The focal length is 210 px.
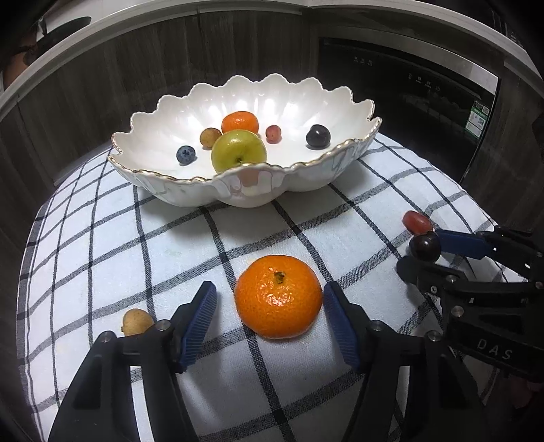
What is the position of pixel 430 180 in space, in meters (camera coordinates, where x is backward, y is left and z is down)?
(-0.191, -0.195, -0.061)

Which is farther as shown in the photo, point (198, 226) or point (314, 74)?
point (314, 74)

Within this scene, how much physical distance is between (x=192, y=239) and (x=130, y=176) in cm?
7.1

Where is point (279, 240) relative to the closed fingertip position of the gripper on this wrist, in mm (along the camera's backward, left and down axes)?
(-24, -8, -28)

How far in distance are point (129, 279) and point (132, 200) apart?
9.9 cm

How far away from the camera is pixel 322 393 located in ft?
0.279

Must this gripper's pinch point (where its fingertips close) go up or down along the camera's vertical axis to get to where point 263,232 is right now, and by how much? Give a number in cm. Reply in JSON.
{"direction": "up", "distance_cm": 3.4}

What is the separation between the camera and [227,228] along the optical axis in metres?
0.163

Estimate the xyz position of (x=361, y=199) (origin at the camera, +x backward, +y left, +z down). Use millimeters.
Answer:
(-178, -86, -30)

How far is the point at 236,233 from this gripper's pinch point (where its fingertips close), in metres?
0.050

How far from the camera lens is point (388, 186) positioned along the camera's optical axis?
7.37 inches

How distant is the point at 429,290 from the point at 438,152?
1.676ft

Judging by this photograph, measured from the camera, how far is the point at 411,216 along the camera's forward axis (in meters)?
0.149

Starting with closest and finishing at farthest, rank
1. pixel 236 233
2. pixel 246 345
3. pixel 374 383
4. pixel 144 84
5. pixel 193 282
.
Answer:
pixel 374 383 < pixel 246 345 < pixel 193 282 < pixel 236 233 < pixel 144 84

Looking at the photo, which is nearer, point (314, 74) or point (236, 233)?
point (236, 233)

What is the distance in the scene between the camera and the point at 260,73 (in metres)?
0.549

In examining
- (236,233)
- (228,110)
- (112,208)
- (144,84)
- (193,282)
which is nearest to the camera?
(193,282)

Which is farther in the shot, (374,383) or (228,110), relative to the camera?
(228,110)

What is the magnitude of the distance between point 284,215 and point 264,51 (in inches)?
25.78

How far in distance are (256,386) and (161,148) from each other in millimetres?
260

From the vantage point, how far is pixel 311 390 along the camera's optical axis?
87 millimetres

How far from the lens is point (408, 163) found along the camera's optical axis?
210mm

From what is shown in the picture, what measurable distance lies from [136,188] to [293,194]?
0.579 feet

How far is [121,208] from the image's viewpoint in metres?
0.182

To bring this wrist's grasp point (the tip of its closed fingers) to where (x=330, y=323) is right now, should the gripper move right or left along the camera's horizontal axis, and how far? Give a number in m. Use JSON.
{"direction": "right", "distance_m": 0.034}

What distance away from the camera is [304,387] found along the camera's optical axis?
0.089 metres

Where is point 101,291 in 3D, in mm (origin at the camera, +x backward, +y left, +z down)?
(-123, 135, 49)
